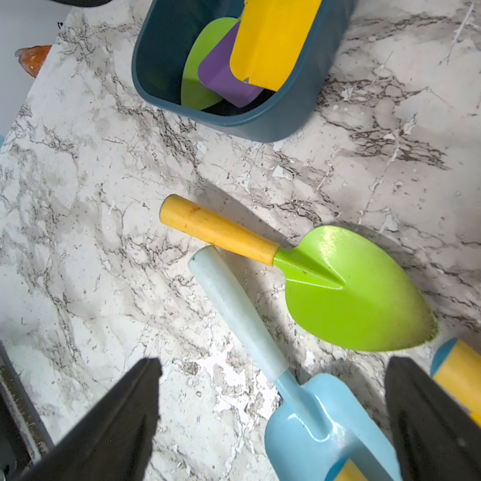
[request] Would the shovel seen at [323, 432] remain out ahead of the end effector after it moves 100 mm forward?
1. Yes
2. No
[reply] 2.
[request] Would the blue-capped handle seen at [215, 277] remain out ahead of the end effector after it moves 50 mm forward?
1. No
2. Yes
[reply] 2.
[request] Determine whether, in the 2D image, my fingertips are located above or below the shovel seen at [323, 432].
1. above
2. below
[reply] 1.
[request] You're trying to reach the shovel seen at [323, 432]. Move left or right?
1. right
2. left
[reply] 1.
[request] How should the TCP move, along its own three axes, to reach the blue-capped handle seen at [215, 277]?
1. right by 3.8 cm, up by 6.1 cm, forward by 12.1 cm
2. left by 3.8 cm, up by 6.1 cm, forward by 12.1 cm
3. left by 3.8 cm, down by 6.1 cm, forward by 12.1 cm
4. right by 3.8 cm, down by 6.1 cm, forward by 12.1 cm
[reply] 3.
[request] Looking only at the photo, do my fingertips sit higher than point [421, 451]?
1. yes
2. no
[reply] 1.
